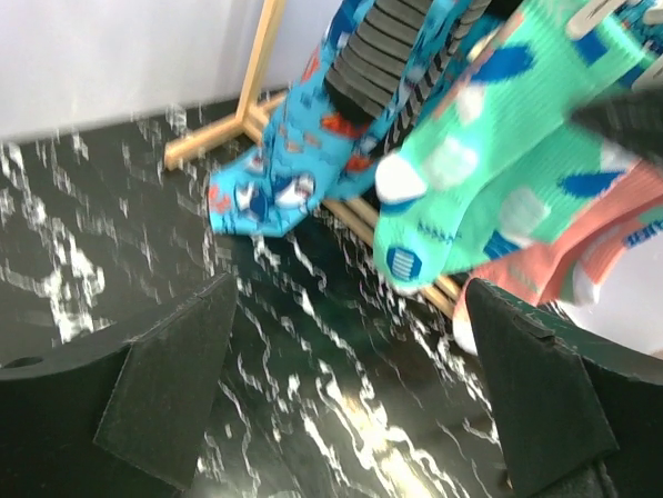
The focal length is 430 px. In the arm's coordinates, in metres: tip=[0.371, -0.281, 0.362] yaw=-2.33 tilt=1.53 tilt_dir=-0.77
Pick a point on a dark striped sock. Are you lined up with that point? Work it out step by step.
Dark striped sock: pixel (389, 42)
Going straight down, the gripper lands at: (205, 466)
Error right in the picture ≈ 0.030 m
Error up in the picture ≈ 0.210 m
Picture right, in the arm's axes = (cos(yaw), sin(yaw)) = (cos(-2.33), sin(-2.33)) = (-0.688, -0.725)
Picture up, in the arm's axes = (-sin(yaw), cos(yaw)) = (0.725, -0.688)
Move = error right · picture right + error up · picture up = 0.030 · (-0.688, -0.725) + 0.210 · (0.725, -0.688) = (0.132, -0.166) m
New position = tip + move = (0.371, -0.281) + (0.132, -0.166) = (0.503, -0.447) m
Distance to move = √(0.132² + (-0.166)²) = 0.212 m
Lined up (within 0.02 m)? 0.212 ≥ 0.02, so no
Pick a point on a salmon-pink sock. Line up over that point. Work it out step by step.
Salmon-pink sock: pixel (605, 248)
Going straight down, the gripper lands at: (205, 466)
Error right in the picture ≈ 0.328 m
Error up in the picture ≈ 0.190 m
Picture right, in the arm's axes = (cos(yaw), sin(yaw)) = (cos(-2.33), sin(-2.33)) = (-0.688, -0.725)
Picture up, in the arm's axes = (-sin(yaw), cos(yaw)) = (0.725, -0.688)
Move = error right · picture right + error up · picture up = 0.328 · (-0.688, -0.725) + 0.190 · (0.725, -0.688) = (-0.088, -0.369) m
New position = tip + move = (0.371, -0.281) + (-0.088, -0.369) = (0.283, -0.650) m
Distance to move = √((-0.088)² + (-0.369)²) = 0.379 m
Lined up before the move (within 0.02 m)? 0.379 ≥ 0.02, so no
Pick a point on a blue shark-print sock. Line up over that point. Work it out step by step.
Blue shark-print sock: pixel (283, 177)
Going straight down, the gripper lands at: (205, 466)
Error right in the picture ≈ 0.013 m
Error up in the picture ≈ 0.292 m
Picture right, in the arm's axes = (cos(yaw), sin(yaw)) = (cos(-2.33), sin(-2.33)) = (-0.688, -0.725)
Picture up, in the arm's axes = (-sin(yaw), cos(yaw)) = (0.725, -0.688)
Move = error right · picture right + error up · picture up = 0.013 · (-0.688, -0.725) + 0.292 · (0.725, -0.688) = (0.203, -0.210) m
New position = tip + move = (0.371, -0.281) + (0.203, -0.210) = (0.574, -0.491) m
Distance to move = √(0.203² + (-0.210)²) = 0.292 m
Lined up before the move (within 0.02 m)? 0.292 ≥ 0.02, so no
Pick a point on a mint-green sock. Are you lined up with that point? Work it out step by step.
Mint-green sock: pixel (478, 153)
Going straight down, the gripper lands at: (205, 466)
Error right in the picture ≈ 0.145 m
Error up in the picture ≈ 0.211 m
Picture right, in the arm's axes = (cos(yaw), sin(yaw)) = (cos(-2.33), sin(-2.33)) = (-0.688, -0.725)
Picture up, in the arm's axes = (-sin(yaw), cos(yaw)) = (0.725, -0.688)
Move = error right · picture right + error up · picture up = 0.145 · (-0.688, -0.725) + 0.211 · (0.725, -0.688) = (0.053, -0.250) m
New position = tip + move = (0.371, -0.281) + (0.053, -0.250) = (0.424, -0.531) m
Distance to move = √(0.053² + (-0.250)²) = 0.256 m
Lined up (within 0.02 m)? 0.256 ≥ 0.02, so no
